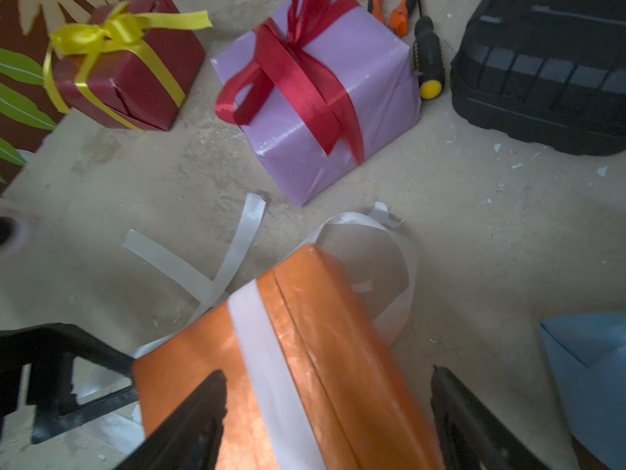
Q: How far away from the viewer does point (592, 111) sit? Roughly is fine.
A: It's about 16 cm away.
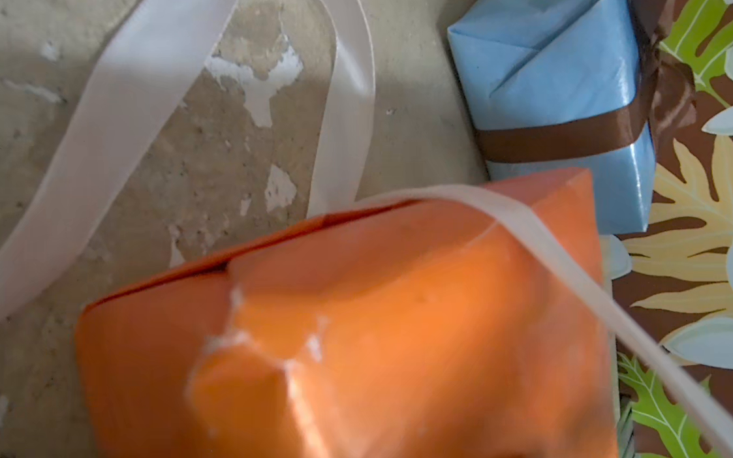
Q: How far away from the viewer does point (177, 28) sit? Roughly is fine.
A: It's about 12 cm away.
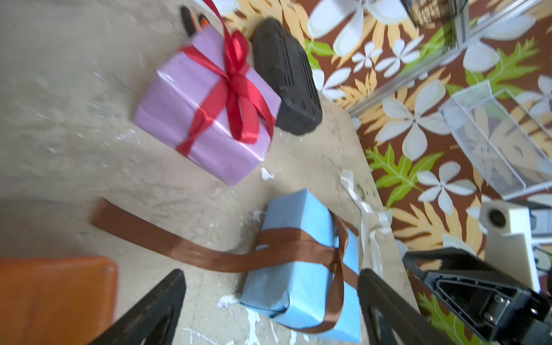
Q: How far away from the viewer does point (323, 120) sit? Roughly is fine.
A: It's about 59 cm away.
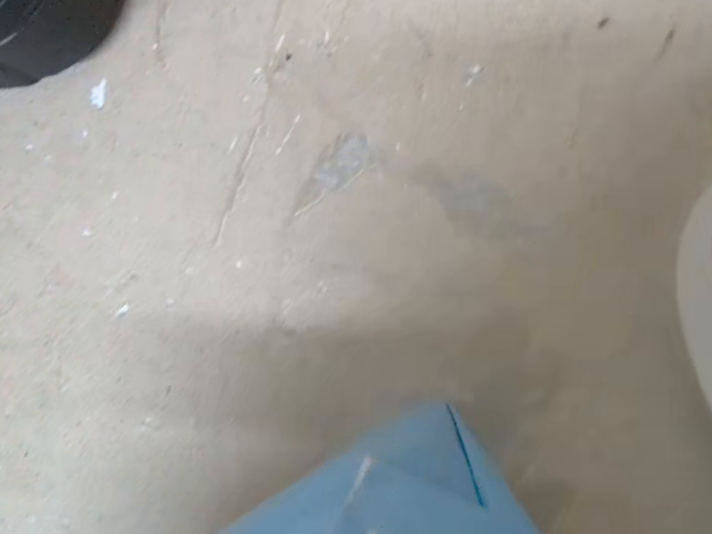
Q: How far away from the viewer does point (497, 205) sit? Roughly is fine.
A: It's about 16 cm away.
